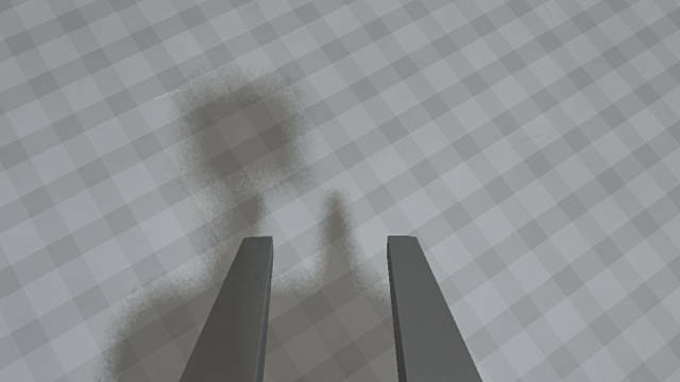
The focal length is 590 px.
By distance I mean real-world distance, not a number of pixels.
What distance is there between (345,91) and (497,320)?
0.363ft

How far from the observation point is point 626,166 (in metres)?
0.250

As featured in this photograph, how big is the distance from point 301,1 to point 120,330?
156 mm

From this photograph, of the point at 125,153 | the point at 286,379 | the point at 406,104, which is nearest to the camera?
the point at 286,379

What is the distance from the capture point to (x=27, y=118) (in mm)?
228

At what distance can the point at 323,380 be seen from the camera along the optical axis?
207mm

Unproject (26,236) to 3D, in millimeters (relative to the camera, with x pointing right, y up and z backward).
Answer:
(-114, -16, -212)

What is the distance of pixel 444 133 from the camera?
9.67 inches

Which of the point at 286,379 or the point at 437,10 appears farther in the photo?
the point at 437,10

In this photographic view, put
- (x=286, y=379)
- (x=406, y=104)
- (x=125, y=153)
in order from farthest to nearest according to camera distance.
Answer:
1. (x=406, y=104)
2. (x=125, y=153)
3. (x=286, y=379)

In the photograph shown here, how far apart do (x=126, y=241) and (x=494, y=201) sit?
143 millimetres

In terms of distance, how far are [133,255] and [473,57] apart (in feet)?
0.540

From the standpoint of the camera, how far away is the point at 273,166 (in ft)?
0.762

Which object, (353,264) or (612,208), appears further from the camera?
(612,208)

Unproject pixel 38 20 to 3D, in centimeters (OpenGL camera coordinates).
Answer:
(-12.5, 7.1, -24.3)

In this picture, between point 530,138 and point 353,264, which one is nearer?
point 353,264

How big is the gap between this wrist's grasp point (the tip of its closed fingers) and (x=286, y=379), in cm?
9.9

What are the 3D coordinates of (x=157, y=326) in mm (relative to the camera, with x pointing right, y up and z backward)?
(-64, -48, -207)

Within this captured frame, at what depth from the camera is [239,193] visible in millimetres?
227

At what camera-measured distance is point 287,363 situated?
20.7cm

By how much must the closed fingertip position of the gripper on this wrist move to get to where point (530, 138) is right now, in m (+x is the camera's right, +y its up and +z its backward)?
(0.083, 0.033, -0.125)

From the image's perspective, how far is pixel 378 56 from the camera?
0.255 meters

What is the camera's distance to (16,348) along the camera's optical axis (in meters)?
0.199

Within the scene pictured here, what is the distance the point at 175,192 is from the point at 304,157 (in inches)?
2.03

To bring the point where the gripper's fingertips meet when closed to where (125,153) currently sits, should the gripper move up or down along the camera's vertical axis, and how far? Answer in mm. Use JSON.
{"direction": "up", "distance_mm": 26}

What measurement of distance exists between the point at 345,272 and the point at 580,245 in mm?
96
